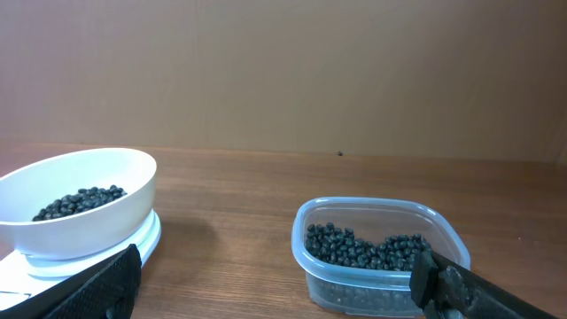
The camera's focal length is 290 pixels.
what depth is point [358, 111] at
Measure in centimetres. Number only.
58.7
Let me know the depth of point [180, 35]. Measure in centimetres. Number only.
55.1
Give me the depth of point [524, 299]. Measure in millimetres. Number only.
301
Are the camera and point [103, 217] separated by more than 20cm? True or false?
true
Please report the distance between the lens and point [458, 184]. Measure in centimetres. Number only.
51.3
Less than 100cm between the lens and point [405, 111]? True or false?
true
